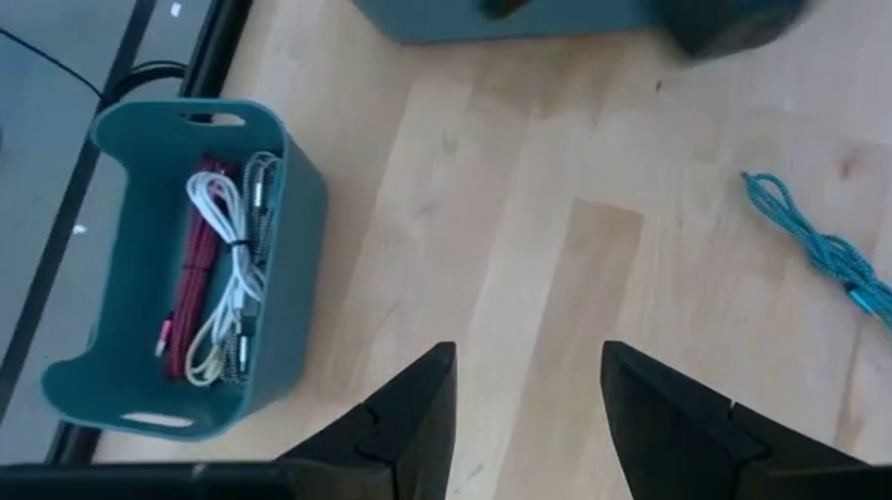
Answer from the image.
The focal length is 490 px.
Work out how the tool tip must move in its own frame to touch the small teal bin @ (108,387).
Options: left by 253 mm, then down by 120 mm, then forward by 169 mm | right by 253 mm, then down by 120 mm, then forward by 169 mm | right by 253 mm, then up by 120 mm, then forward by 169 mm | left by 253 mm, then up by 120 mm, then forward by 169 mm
left by 253 mm, then down by 120 mm, then forward by 169 mm
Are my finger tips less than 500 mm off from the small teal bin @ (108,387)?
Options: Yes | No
Yes
